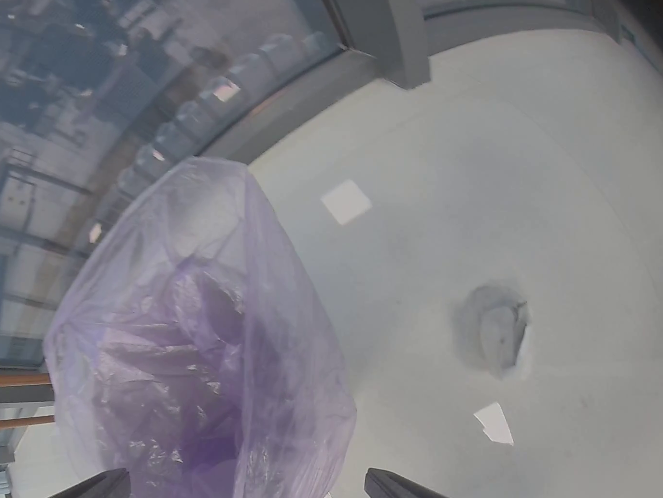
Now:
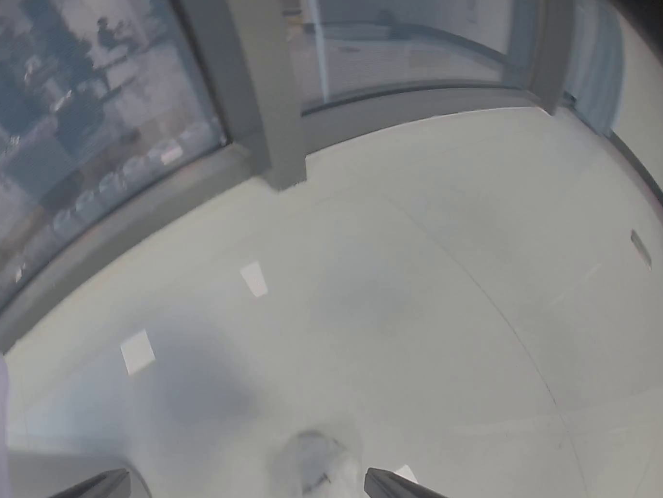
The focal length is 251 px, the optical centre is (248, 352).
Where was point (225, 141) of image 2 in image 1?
[343, 47]
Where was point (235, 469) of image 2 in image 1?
[421, 323]
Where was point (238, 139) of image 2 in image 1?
[355, 46]
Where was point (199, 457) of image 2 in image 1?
[384, 315]
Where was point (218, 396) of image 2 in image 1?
[396, 259]
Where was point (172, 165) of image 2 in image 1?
[293, 71]
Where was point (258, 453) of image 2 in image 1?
[442, 307]
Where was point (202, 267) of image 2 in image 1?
[352, 154]
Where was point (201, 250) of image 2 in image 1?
[346, 141]
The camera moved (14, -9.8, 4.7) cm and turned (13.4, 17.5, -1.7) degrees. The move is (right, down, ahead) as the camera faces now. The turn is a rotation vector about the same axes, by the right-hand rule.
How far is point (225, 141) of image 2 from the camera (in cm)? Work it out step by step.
In image 1: (343, 47)
Lens distortion: too large to triangulate
Depth ≈ 42.0 cm
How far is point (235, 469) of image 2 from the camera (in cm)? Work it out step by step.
In image 1: (421, 323)
Lens distortion: too large to triangulate
Depth ≈ 28.5 cm
